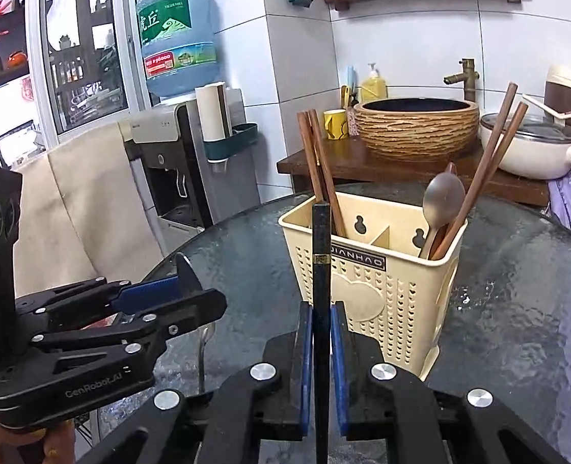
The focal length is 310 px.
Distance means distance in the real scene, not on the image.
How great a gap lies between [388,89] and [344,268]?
108.2 centimetres

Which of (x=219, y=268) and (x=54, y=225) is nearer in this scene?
(x=219, y=268)

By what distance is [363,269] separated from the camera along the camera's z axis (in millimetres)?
220

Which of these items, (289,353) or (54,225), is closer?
(289,353)

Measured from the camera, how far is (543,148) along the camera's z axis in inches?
19.57

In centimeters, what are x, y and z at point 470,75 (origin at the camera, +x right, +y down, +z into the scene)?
(58.7, -51.6, 79.4)

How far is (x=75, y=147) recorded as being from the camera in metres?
0.879

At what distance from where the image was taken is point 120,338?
118 millimetres

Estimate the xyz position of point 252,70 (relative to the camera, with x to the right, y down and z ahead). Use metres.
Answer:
(-0.121, -0.531, 0.937)

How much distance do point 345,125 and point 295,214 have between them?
0.943m

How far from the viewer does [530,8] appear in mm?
587

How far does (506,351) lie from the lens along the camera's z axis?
253 mm

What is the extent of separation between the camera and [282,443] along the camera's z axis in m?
0.233

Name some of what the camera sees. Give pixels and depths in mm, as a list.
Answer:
- spoon (442,201): 209 mm
- black chopstick (321,268): 107 mm

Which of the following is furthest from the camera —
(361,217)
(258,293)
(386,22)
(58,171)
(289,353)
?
(386,22)

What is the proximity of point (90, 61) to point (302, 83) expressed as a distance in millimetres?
838

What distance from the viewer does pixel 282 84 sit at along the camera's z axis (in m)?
0.938

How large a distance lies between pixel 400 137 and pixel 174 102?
0.674 metres
